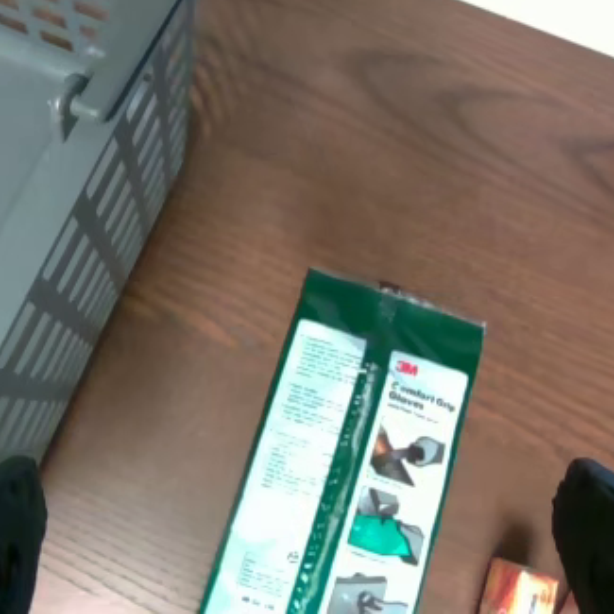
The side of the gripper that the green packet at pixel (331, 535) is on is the right.
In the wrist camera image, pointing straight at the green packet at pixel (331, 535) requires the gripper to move down.
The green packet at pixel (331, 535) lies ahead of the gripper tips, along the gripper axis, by 22 cm.
